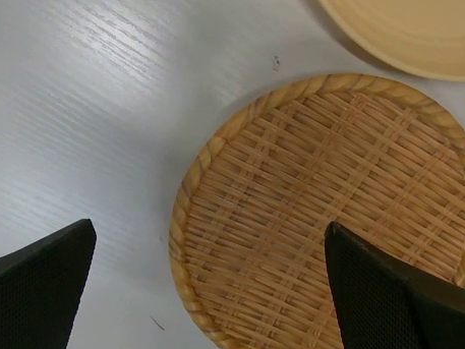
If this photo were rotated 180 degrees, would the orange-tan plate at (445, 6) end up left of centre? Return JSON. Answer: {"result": "yes"}
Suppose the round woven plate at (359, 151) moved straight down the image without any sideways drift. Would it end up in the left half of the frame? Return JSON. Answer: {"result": "no"}
